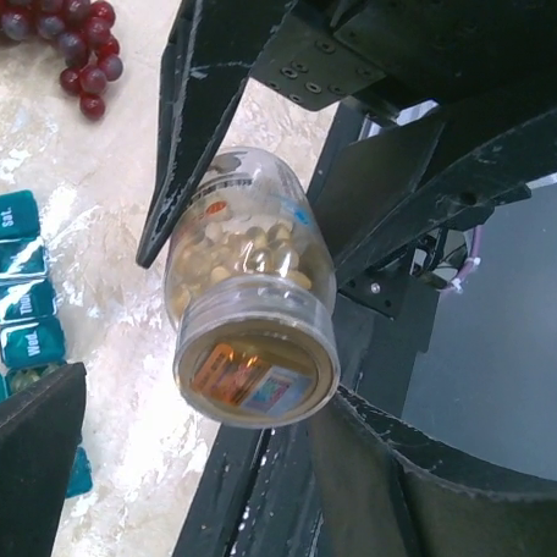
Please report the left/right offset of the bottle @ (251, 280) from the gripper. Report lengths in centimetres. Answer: right by 1.6
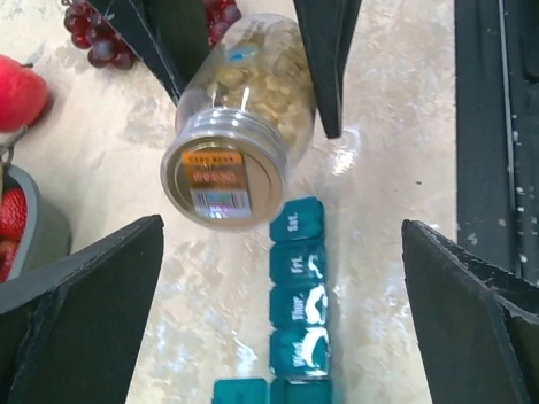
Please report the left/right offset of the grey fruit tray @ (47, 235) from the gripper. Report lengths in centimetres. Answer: left by 18.9
